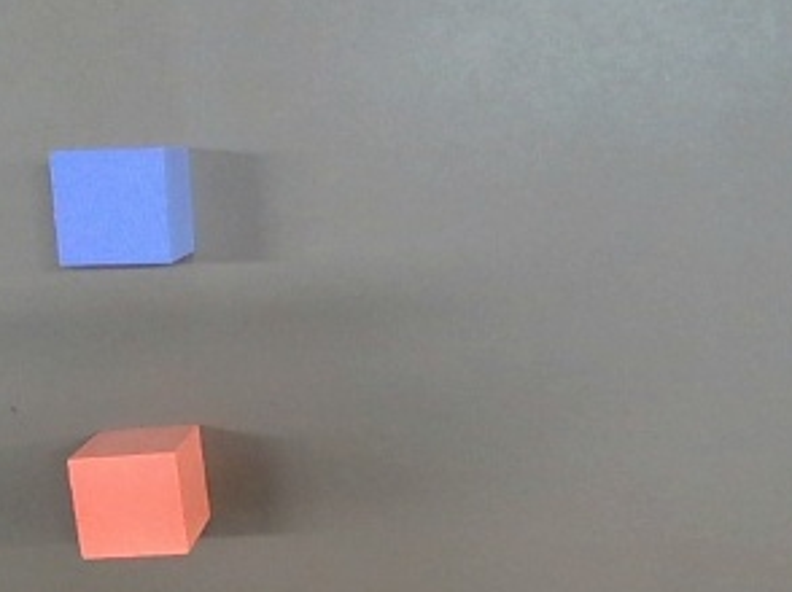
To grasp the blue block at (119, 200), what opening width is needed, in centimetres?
7.3
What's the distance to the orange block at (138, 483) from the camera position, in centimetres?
58.0
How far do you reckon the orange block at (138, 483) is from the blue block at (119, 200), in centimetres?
15.6
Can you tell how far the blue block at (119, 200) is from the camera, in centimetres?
54.1
